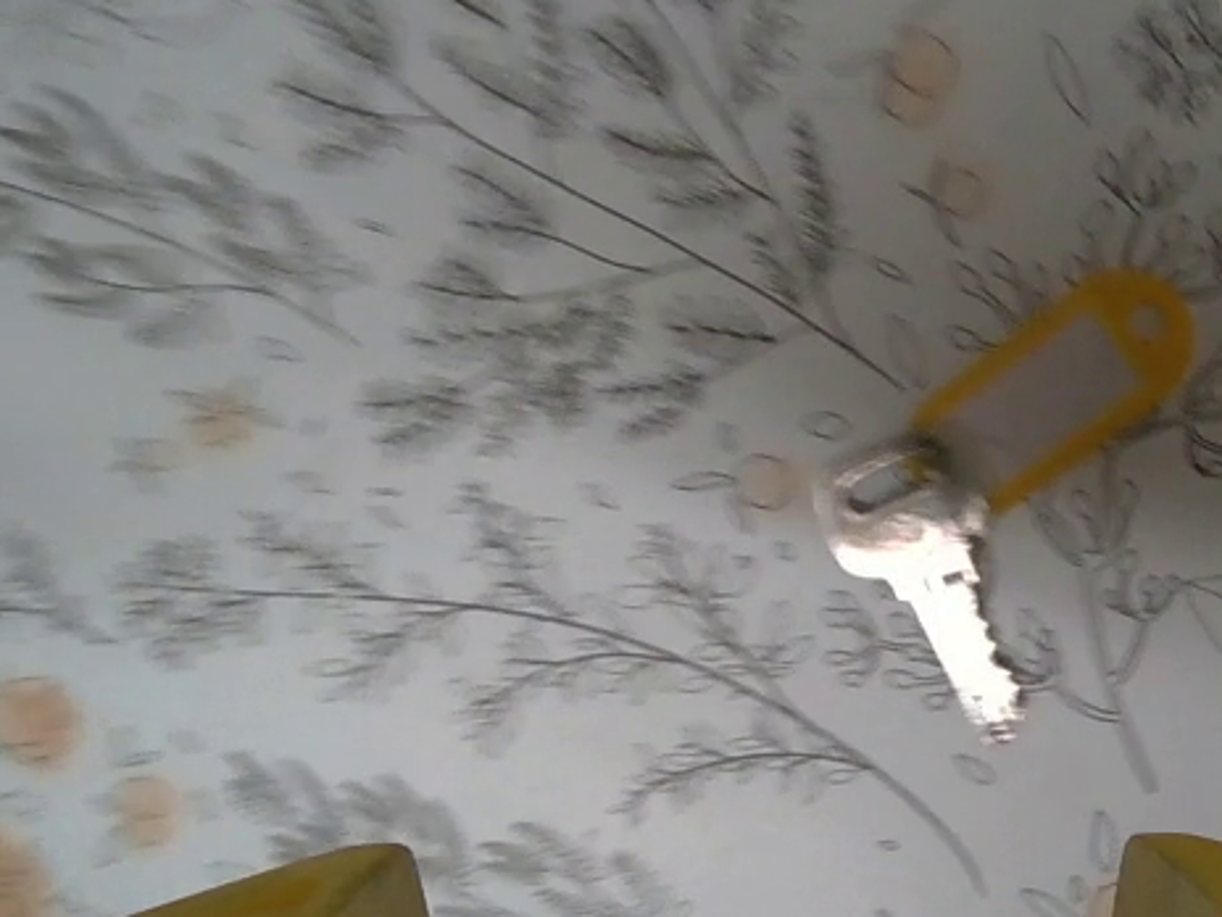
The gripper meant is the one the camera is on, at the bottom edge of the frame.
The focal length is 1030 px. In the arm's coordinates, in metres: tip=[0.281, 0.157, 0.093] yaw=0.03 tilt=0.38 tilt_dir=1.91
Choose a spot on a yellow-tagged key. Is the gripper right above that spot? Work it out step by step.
Yellow-tagged key: pixel (941, 567)
Spot straight below the gripper: (821, 671)
Gap right in the image ≈ 0.020 m
Gap up in the image ≈ 0.018 m
Image right, in the arm's axes = (cos(yaw), sin(yaw)) = (cos(0.03), sin(0.03)) = (1.000, 0.030)
Image up, in the arm's axes = (-sin(yaw), cos(yaw)) = (-0.030, 1.000)
Move = gap right × image right + gap up × image up = 0.020 × (1.000, 0.030) + 0.018 × (-0.030, 1.000) = (0.019, 0.019) m
New position = tip + move = (0.281, 0.157) + (0.019, 0.019) = (0.300, 0.176) m
Distance to move = √(0.019² + 0.019²) = 0.027 m
Lined up (within 0.02 m)? 0.027 ≥ 0.02, so no
